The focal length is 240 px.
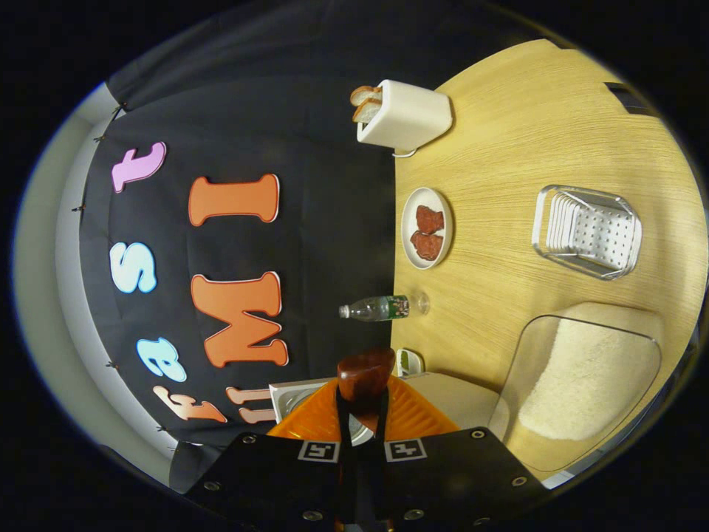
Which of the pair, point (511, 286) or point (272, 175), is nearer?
point (511, 286)

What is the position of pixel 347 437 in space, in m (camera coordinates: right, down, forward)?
(-0.003, 0.078, 0.071)

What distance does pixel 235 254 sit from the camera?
2.112 feet

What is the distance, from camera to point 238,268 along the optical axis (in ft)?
2.135

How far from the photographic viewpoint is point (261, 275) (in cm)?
67.6

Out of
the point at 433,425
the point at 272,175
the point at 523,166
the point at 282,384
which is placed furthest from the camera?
the point at 272,175

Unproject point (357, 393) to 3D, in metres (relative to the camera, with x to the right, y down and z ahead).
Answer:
(0.001, 0.071, 0.101)

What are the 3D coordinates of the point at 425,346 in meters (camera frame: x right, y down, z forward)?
(0.197, 0.252, 0.600)

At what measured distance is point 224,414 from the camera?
26.86 inches

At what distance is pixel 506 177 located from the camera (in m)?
0.303

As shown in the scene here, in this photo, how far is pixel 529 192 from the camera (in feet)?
0.864

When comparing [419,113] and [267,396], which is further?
[267,396]

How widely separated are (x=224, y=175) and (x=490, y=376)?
2.948ft

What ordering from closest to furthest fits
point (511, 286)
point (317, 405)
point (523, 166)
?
point (317, 405) → point (523, 166) → point (511, 286)

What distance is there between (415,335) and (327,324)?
290 mm

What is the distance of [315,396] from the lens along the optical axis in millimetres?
106

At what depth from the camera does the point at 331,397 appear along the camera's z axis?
0.104 m

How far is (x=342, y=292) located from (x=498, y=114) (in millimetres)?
696

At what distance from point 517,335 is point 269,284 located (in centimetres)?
65.1

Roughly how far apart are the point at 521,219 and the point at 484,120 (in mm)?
227

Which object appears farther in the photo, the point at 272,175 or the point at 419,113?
the point at 272,175

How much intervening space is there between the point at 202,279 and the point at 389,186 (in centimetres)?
69.5

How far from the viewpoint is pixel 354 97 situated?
1.205 ft
